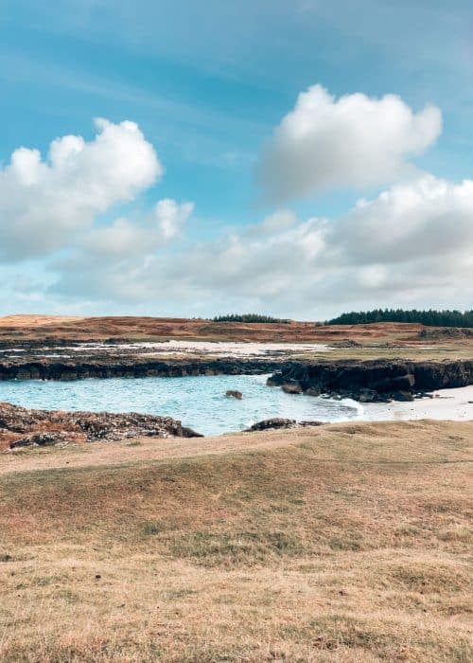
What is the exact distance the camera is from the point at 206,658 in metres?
8.04

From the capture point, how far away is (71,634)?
28.5 feet

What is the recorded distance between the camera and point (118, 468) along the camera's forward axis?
21.0m

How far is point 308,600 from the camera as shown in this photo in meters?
10.5

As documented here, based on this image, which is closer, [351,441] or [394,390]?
[351,441]

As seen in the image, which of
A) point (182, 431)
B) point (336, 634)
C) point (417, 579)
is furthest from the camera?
point (182, 431)

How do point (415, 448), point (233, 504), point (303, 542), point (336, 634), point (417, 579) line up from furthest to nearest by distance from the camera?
point (415, 448) → point (233, 504) → point (303, 542) → point (417, 579) → point (336, 634)

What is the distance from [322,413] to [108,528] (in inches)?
1453

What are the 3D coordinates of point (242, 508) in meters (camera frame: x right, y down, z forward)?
(0.22, 6.34, 17.70)

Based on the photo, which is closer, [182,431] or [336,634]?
[336,634]

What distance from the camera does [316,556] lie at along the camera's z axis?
14.0 metres

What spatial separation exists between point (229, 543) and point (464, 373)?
192 feet

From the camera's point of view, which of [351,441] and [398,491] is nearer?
[398,491]

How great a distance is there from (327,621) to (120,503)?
1037cm

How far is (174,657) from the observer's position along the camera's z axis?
8086mm

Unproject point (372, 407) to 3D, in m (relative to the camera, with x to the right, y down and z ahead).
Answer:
(14.75, 8.27, 53.50)

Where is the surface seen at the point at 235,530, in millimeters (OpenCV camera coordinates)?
(-45, 6330, 15656)

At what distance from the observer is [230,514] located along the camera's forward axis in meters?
17.1

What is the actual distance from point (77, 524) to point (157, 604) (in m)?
7.06

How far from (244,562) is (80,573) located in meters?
4.36

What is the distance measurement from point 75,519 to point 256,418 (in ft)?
107

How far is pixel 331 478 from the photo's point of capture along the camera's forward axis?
20.8 meters

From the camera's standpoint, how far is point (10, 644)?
847cm
